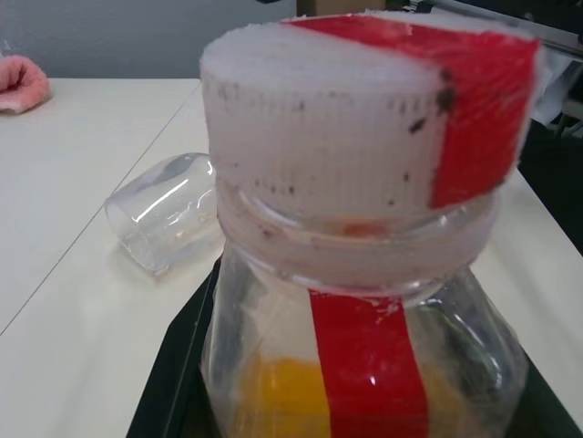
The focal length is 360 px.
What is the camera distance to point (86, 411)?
18.9cm

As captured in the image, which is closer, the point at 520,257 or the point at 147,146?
the point at 520,257

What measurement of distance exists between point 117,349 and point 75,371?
24 mm

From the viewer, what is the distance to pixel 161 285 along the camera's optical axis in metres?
0.254

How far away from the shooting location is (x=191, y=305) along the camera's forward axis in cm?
7.3

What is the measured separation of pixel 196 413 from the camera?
0.058 metres

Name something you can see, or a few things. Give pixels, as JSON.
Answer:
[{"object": "red strip", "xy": [370, 364]}, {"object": "glass", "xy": [165, 219]}]

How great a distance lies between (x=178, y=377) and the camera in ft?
0.198

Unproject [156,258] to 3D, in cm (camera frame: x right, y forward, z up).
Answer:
(-10.3, 26.8, -2.9)

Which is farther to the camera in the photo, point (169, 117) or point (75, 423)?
point (169, 117)

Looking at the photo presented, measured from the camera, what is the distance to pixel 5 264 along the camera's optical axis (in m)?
0.281

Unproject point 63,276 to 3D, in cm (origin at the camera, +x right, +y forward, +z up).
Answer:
(-17.2, 26.5, -4.2)

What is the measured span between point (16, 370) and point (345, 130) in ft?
0.772

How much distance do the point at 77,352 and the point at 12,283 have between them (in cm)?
9.7

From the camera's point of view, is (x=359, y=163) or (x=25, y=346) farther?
(x=25, y=346)

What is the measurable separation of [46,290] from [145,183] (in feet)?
0.342

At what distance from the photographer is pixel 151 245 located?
26.9cm

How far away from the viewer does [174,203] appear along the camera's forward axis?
0.279 metres
